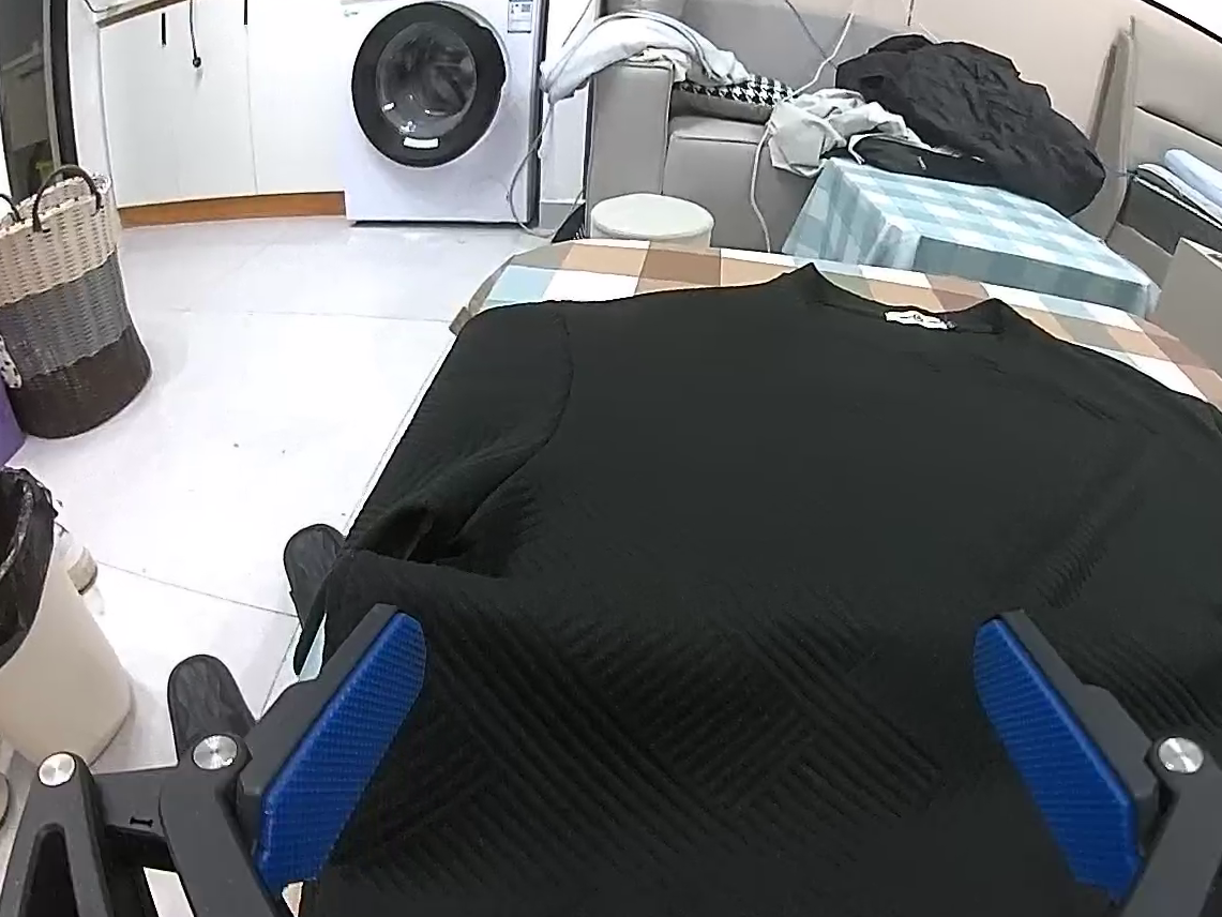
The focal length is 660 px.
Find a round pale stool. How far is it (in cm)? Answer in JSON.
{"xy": [659, 220], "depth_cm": 159.0}
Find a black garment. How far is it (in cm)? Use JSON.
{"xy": [700, 799], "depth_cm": 20.7}
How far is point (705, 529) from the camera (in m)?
0.30
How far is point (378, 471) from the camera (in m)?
1.08
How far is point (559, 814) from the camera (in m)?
0.20
